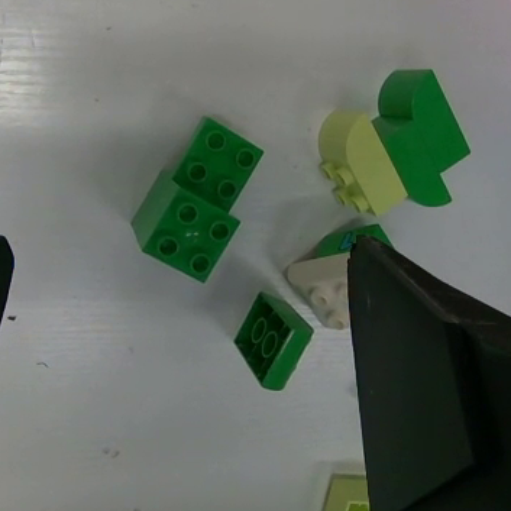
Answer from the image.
Counting pixel columns from the left edge, does the half-hidden green brick near (187, 233) sit in a higher-numbered column than the dark green double brick near (274, 336)? -> no
Which sideways nudge to the half-hidden green brick near (187, 233) is the risky one with the dark green double brick near (274, 336) nearby, left or right from the camera's view? -> right
Suppose the image is a map with north at the bottom. Is the dark green double brick near (274, 336) north of the half-hidden green brick near (187, 233)? -> yes
